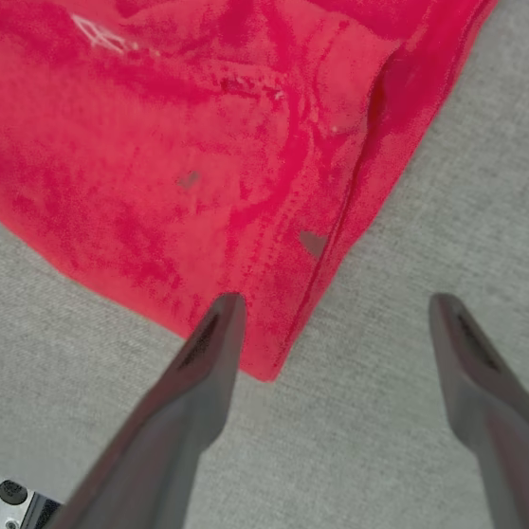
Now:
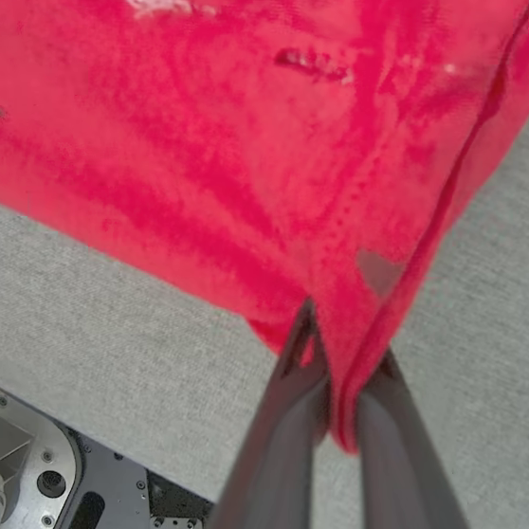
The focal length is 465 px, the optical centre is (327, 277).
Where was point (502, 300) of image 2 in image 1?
[424, 399]
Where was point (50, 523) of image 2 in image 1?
[15, 528]
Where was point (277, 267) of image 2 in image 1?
hidden
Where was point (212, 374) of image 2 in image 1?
hidden
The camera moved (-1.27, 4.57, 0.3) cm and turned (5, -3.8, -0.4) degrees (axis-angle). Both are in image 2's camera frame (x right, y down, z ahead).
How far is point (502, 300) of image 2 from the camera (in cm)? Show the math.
Match in image 1: (424, 399)
Lens distortion: small
Without the rotation = (424, 399) rotated by (-5, 3.8, 0.4) degrees = (459, 447)
Shift in y = 447 - 300 = 147 px
Pixels from centre = 447 - 277 = 170 px
Depth = (focal length * move down - pixels from centre * move ahead) / shift = (465 * 4.57 - 170 * 0.3) / 147 = (2125.05 - 51) / 147 = 2074.05 / 147 = 14.1 cm
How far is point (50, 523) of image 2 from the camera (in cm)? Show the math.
Match in image 1: (15, 528)
Lens distortion: too large to triangulate
Depth ≈ 42.8 cm
